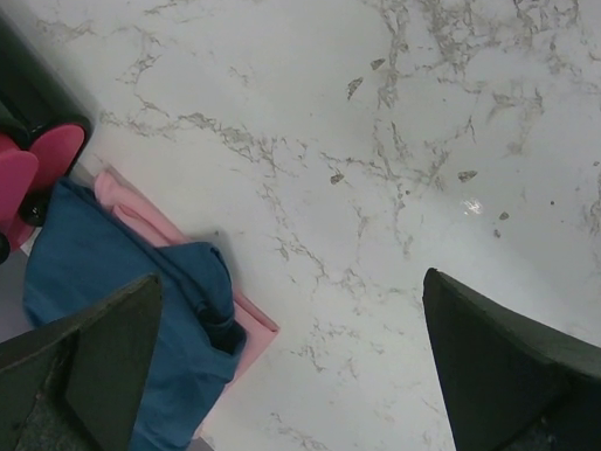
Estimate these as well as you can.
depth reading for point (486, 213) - 28.6cm
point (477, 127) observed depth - 27.6cm
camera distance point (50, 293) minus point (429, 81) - 13.8cm
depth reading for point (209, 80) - 33.9cm
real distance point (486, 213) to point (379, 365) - 13.9cm
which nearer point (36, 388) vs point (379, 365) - point (36, 388)
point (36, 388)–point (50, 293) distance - 38.9cm
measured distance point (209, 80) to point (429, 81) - 15.9cm
